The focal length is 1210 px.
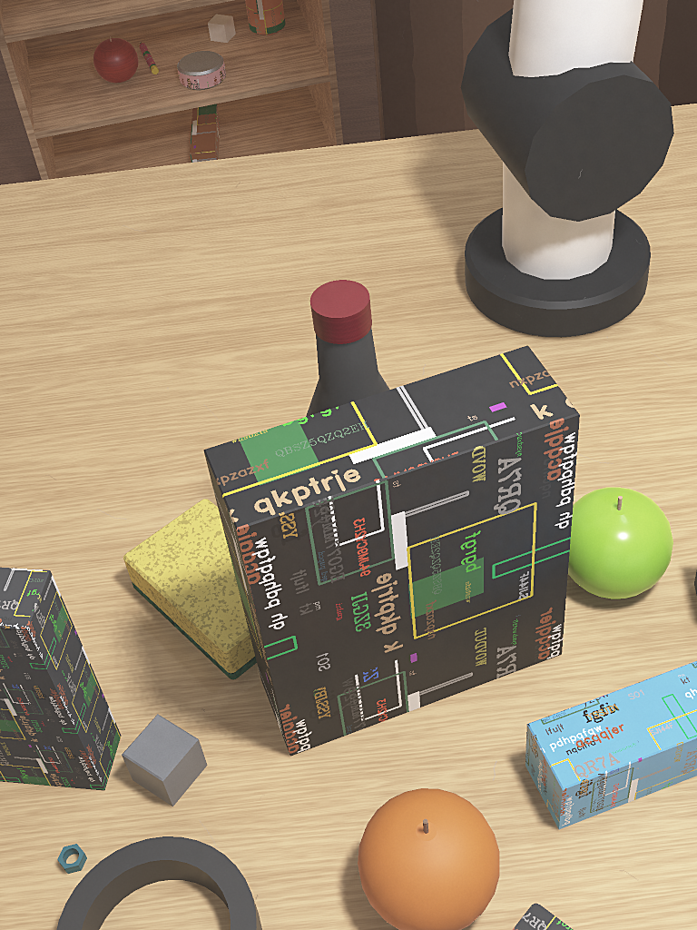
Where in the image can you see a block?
[164, 759]

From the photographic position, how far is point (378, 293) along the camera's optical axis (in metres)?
0.969

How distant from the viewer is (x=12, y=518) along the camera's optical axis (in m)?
0.836

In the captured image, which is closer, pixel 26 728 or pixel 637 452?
pixel 26 728

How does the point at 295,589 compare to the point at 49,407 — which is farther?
the point at 49,407

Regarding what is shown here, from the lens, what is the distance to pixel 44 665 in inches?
23.33

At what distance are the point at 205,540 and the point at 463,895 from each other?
0.285 meters

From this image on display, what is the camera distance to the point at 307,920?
62.4cm

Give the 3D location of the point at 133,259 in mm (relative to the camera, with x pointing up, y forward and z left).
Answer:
(175, 1029, 183)

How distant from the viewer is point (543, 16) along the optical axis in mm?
768

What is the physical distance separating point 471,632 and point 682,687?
0.382 feet

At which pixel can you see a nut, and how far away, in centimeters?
(67, 854), 65.7 centimeters

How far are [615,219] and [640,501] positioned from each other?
32.0cm

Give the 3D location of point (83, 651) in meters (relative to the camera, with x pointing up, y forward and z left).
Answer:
(-0.099, 0.642, 0.141)

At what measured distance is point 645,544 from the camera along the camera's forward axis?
0.704 meters

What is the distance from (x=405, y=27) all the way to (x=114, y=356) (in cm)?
116.1

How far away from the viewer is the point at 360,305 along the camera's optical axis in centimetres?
59.8

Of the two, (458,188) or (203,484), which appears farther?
(458,188)

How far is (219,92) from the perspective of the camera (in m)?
2.162
